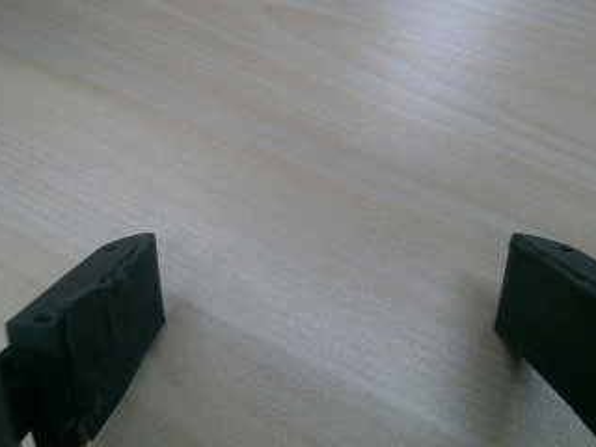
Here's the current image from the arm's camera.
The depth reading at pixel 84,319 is 2.4 inches.
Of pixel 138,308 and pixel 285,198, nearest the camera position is pixel 138,308.
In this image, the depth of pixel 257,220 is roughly 4.7 inches.
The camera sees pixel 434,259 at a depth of 4.5 inches.
